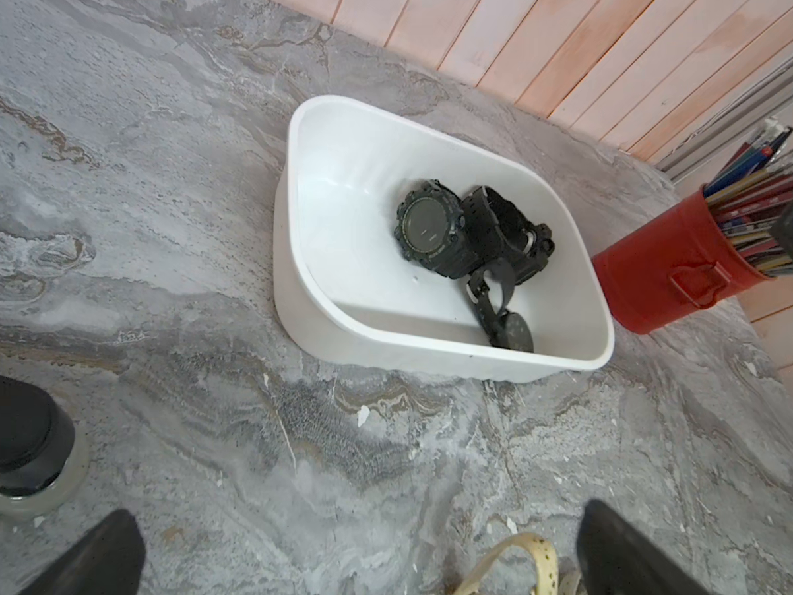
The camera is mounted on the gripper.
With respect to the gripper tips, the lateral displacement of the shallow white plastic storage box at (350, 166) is 6 millimeters to the left.
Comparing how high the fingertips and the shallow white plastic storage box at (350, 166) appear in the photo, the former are lower.
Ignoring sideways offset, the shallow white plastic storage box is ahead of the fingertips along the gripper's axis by 262 millimeters.
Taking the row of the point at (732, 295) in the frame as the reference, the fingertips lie below it.
